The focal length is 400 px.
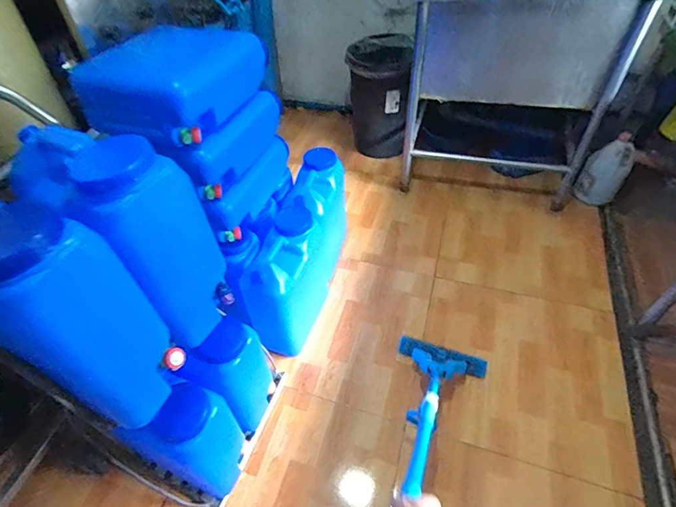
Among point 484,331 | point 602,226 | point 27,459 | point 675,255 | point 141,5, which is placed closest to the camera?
point 27,459

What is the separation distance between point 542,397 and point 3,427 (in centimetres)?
169.4

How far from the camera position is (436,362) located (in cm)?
131.6

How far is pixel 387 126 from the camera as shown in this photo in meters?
2.328

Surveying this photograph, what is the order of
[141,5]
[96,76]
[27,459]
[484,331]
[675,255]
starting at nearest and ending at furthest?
1. [96,76]
2. [27,459]
3. [141,5]
4. [484,331]
5. [675,255]

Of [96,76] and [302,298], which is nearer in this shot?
[96,76]

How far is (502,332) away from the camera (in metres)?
1.578

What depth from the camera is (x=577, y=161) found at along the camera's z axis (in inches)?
71.82

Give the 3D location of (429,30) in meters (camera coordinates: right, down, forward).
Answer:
(0.352, -0.881, 1.638)

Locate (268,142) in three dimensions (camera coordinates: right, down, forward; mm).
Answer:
(-234, -367, 1320)

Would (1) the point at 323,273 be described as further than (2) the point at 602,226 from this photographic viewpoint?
No

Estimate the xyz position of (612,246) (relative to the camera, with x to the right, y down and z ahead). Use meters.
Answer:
(1.204, -0.031, 1.928)

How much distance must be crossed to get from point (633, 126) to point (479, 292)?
1488 millimetres

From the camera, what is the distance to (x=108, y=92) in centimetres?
85.6

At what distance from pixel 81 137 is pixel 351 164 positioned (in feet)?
6.286

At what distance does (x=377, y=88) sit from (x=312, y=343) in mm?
1442

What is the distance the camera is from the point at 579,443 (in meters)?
1.307

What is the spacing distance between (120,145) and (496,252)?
5.656 ft

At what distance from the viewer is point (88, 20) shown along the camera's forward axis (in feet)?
3.887

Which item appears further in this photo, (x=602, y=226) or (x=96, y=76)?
(x=602, y=226)

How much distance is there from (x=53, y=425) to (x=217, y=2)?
1.722 metres

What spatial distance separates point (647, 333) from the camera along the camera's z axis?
1.633 metres

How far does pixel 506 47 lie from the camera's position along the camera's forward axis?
5.547 ft
